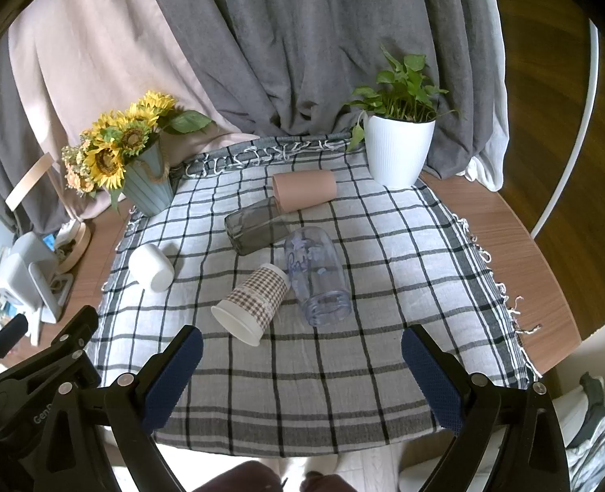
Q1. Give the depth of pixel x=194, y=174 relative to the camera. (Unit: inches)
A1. 23.1 in

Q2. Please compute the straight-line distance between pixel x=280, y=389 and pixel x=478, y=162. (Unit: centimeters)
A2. 60.8 cm

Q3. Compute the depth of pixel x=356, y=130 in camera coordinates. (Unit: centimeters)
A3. 39.7 cm

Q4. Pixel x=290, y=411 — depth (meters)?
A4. 0.240 m

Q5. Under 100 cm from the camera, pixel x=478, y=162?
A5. yes

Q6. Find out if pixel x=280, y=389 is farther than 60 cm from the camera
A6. no

